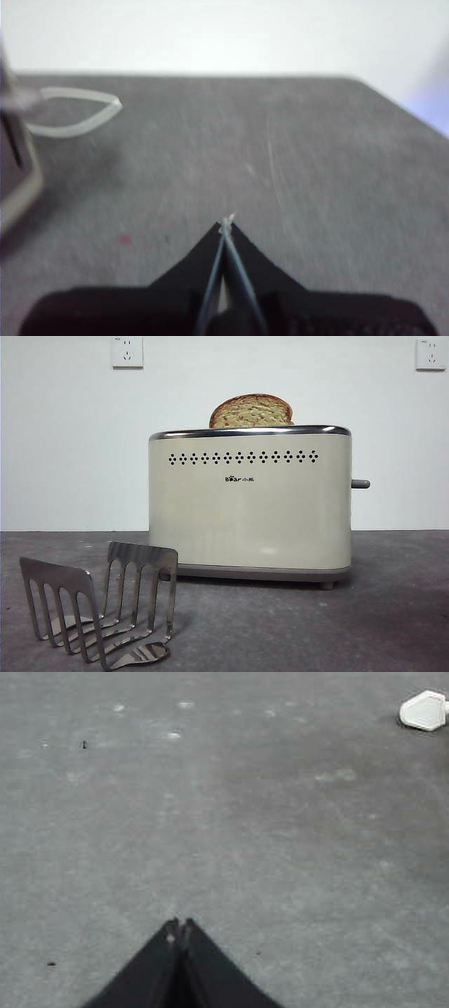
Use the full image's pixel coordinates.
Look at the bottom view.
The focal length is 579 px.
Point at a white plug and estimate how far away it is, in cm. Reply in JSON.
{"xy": [426, 708], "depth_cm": 50.4}
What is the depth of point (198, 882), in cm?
33.2
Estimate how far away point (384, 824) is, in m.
0.382
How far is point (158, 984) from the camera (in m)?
0.098
